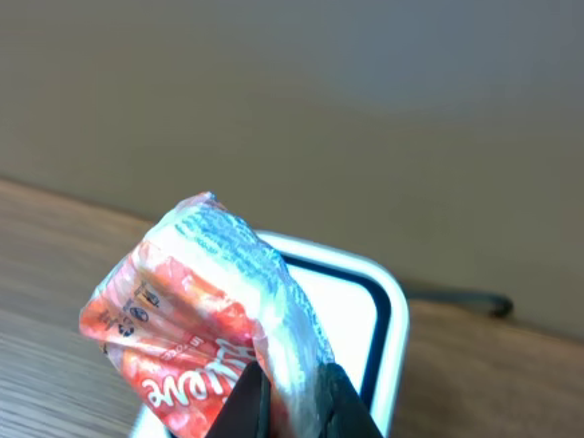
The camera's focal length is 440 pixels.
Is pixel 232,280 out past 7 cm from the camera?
Yes
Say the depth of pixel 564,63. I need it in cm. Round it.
17 cm
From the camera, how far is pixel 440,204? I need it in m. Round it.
0.24 m
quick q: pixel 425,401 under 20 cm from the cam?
No
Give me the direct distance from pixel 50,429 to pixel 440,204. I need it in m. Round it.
0.23 m
